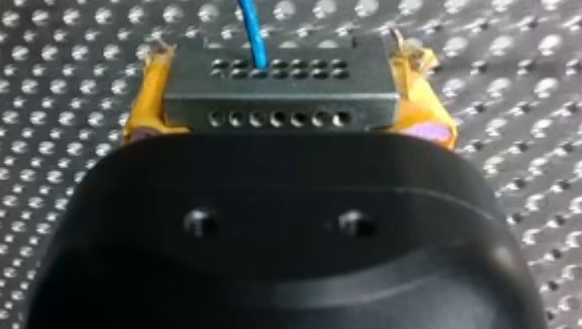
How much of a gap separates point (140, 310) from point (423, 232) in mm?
37

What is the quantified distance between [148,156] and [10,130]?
31.7 centimetres

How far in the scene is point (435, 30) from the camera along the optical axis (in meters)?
0.28

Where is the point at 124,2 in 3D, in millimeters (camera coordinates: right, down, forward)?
(-88, -86, 310)

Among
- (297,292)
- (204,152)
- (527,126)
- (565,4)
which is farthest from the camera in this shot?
(527,126)

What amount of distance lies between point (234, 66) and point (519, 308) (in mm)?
74

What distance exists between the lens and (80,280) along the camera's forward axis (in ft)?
0.24

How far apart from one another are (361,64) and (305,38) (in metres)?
0.18

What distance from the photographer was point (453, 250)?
0.08 metres

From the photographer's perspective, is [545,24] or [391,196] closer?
[391,196]

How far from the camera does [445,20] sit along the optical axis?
278 millimetres

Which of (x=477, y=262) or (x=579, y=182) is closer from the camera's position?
(x=477, y=262)

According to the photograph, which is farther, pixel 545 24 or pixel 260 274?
pixel 545 24

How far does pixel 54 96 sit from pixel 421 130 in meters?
0.28

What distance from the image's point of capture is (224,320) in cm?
6.9

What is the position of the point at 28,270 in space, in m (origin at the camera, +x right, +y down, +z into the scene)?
(-0.187, 0.075, 0.420)

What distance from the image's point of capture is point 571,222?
30.9cm

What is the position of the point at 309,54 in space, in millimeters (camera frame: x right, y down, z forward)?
(4, -24, 130)

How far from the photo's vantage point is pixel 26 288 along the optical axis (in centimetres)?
42.9

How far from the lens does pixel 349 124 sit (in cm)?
12.1

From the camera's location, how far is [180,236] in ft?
0.25

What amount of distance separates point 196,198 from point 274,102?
41 mm

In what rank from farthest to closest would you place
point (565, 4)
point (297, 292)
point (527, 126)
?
point (527, 126), point (565, 4), point (297, 292)
